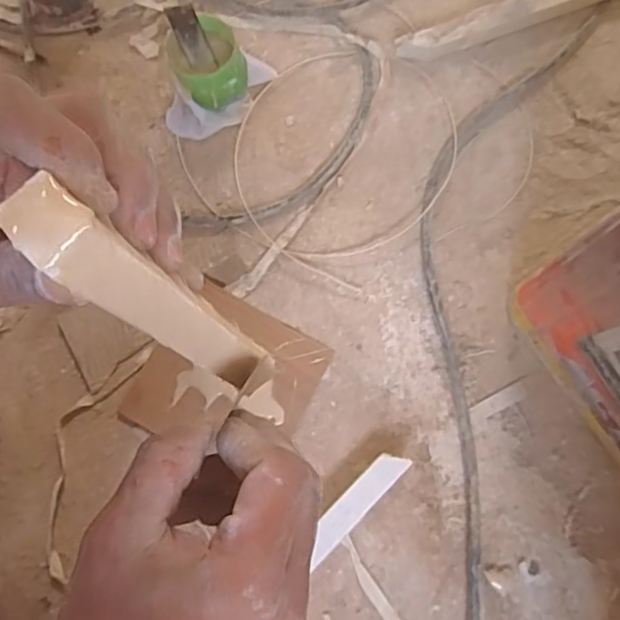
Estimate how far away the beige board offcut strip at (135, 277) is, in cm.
22.4
